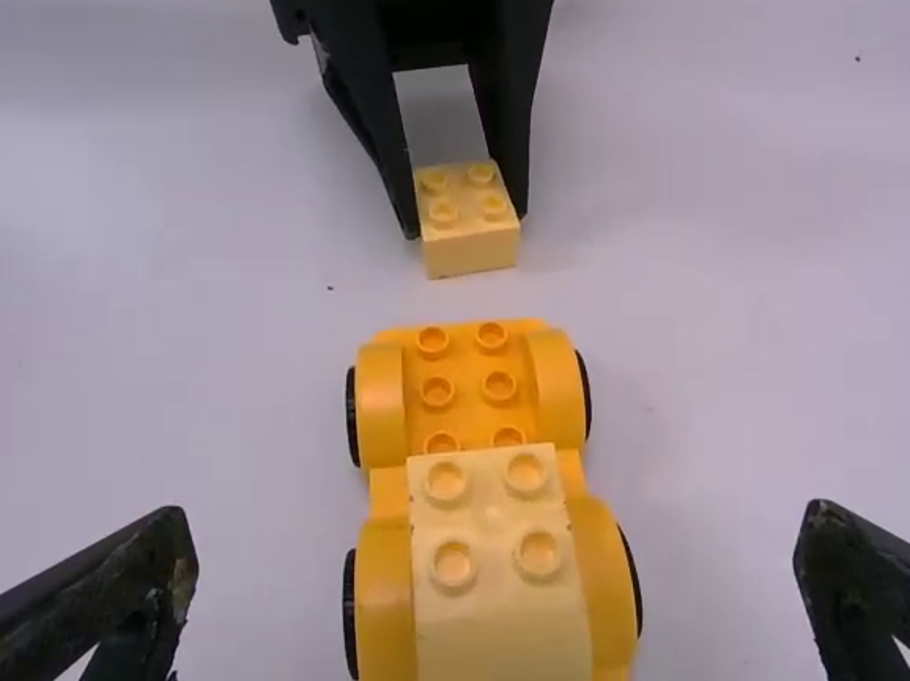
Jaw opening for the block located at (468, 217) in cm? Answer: 3
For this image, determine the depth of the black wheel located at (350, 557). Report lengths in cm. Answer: 13
